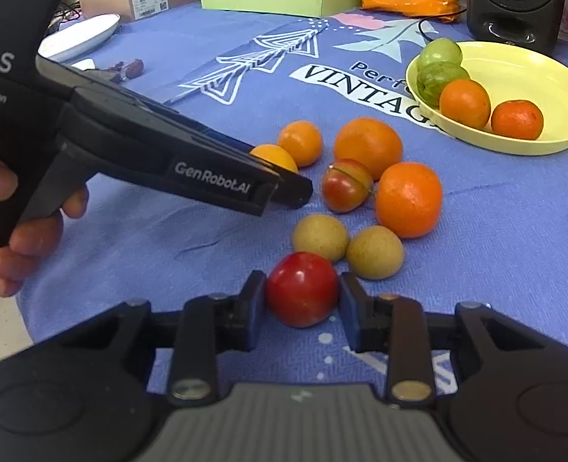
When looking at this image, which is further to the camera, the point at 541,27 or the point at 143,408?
the point at 541,27

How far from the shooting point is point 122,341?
73 mm

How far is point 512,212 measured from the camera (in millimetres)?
199

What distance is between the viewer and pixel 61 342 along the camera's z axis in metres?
0.070

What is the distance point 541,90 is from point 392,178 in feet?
0.809

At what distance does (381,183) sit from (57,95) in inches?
6.04

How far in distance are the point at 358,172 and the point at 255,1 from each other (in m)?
0.463

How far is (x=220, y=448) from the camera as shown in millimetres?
47

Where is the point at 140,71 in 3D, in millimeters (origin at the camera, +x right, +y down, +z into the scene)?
(-178, -191, 407)

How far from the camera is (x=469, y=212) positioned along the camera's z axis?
0.205 m

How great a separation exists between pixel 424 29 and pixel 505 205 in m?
0.325

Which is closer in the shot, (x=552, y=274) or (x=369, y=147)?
(x=552, y=274)

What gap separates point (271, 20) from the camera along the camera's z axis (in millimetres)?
481

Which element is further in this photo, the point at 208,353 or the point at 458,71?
the point at 458,71

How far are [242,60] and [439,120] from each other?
23.2 cm

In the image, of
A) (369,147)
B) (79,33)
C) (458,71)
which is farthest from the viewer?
(79,33)

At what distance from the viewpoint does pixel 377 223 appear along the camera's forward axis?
0.205 meters

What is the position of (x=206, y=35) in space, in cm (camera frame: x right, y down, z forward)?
(-11.2, -27.4, 47.3)

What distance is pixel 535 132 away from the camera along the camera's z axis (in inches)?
8.51

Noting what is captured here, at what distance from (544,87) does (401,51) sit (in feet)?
0.535

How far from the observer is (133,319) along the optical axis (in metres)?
0.083

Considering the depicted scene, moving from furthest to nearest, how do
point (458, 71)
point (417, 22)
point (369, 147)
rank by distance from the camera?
point (417, 22), point (458, 71), point (369, 147)

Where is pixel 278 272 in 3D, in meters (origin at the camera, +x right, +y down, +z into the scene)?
(-0.002, 0.015, 0.132)
